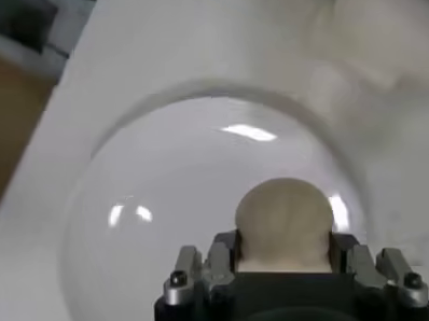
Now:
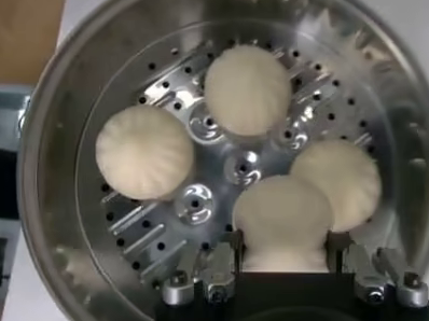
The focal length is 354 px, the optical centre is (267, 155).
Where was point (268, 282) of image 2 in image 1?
on the gripper
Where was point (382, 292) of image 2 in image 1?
on the gripper
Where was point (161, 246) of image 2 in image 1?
out of view
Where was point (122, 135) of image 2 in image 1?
out of view
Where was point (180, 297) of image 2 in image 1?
on the gripper
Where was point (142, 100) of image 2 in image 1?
out of view
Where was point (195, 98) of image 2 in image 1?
out of view
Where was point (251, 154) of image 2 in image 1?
out of view
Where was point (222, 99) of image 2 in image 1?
out of view
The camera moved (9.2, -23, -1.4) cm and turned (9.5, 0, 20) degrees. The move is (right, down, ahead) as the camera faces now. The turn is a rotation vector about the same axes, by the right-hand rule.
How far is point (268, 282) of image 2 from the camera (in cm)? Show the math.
Match in image 1: it moves with the camera, so can't triangulate
Depth by eye ≈ 15.8 cm
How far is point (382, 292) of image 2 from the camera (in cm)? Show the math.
Match in image 1: it moves with the camera, so can't triangulate
Depth by eye ≈ 14.6 cm
